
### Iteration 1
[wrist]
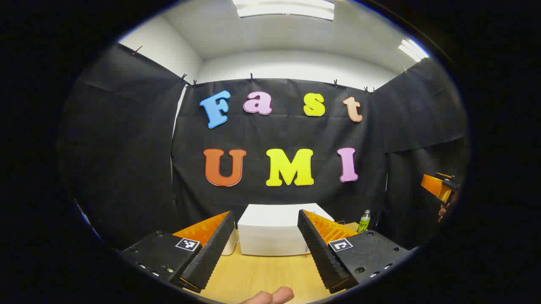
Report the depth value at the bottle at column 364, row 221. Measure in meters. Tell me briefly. About 0.533 metres from the camera.

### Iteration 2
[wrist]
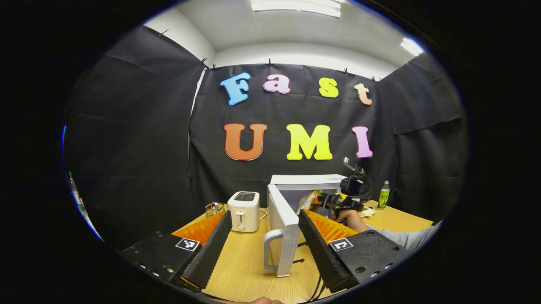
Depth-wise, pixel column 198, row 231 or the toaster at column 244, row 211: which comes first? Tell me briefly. pixel column 198, row 231
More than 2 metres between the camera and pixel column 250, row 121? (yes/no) No.

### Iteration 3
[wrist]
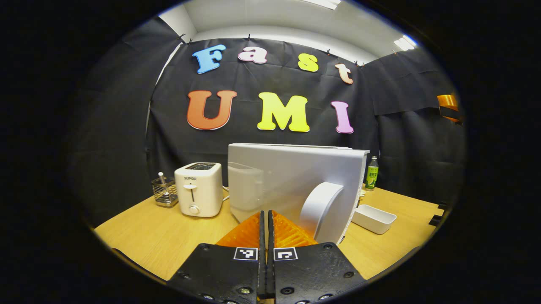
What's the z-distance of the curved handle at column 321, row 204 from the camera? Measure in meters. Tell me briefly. Around 0.104 metres.
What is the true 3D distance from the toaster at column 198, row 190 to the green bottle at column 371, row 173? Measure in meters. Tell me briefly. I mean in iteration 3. Close to 0.767 metres.
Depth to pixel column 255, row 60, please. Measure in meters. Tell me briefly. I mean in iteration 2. Depth: 1.166 metres.
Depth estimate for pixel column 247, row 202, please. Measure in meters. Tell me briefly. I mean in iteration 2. Around 0.500 metres.
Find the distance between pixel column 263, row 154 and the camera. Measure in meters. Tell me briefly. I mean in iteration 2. Somewhere near 0.960 metres.
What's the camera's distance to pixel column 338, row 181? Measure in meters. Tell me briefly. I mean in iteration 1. 0.913 metres, roughly.
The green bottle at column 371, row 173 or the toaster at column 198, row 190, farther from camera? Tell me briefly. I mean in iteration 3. The green bottle.
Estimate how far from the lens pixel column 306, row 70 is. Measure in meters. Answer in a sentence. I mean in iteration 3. Its depth is about 0.874 metres.
